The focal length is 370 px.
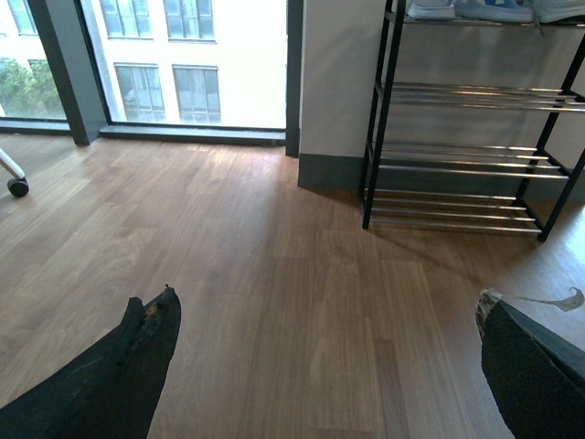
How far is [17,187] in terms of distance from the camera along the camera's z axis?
1.153m

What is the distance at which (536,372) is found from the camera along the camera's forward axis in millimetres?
77

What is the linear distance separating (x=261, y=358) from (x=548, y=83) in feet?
3.255

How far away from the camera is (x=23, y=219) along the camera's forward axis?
103.8 cm

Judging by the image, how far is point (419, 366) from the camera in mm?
659

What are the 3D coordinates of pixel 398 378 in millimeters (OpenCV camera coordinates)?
(188, 270, 639)

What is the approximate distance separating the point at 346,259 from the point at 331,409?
0.383 meters

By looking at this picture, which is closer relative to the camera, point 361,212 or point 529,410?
point 529,410

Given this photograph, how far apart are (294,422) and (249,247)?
18.01 inches

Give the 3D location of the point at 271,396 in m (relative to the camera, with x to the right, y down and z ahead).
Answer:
(-0.034, 0.290, 0.613)

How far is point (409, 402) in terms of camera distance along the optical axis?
0.603 m

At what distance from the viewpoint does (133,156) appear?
1.429 meters

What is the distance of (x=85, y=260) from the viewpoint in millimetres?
895

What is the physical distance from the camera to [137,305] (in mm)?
83

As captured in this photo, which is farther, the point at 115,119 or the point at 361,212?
the point at 115,119

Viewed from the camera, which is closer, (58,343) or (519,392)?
(519,392)

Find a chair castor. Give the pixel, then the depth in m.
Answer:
[16, 185], 1.148 m

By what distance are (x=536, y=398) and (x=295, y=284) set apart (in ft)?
2.485
